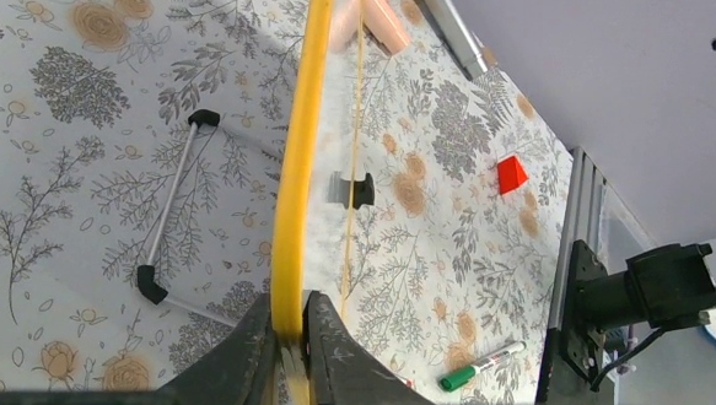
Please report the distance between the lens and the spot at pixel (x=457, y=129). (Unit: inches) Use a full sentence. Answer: Seen from the camera, the spot at pixel (x=457, y=129) lies at a depth of 25.9 inches.
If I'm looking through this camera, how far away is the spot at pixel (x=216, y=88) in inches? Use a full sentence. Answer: The distance from the camera to the spot at pixel (x=216, y=88) is 16.6 inches.
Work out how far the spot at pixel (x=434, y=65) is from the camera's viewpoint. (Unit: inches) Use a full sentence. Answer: The depth at the spot at pixel (x=434, y=65) is 26.8 inches.
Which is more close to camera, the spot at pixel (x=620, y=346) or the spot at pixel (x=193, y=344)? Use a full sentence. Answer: Of the spot at pixel (x=620, y=346) and the spot at pixel (x=193, y=344), the lower depth value goes to the spot at pixel (x=193, y=344).
